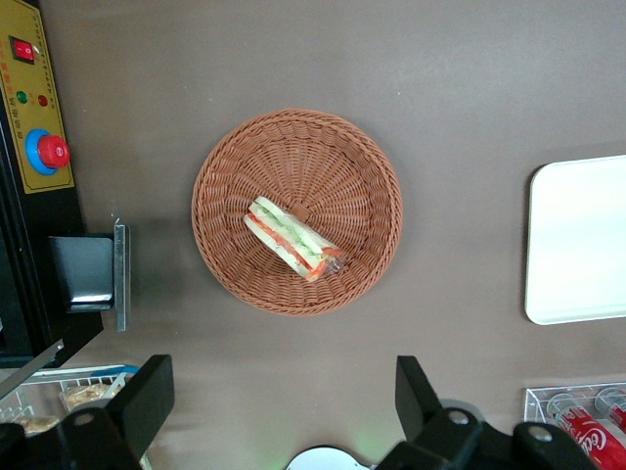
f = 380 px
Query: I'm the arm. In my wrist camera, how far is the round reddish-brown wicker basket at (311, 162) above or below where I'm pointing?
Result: 9.9 cm up.
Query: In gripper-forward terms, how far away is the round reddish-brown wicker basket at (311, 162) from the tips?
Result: About 40.5 cm.
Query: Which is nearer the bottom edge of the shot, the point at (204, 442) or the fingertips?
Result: The point at (204, 442).
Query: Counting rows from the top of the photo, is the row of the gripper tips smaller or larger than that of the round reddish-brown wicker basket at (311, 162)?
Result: Larger.
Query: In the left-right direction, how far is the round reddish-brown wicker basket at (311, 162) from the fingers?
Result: 0.9 cm to the right.
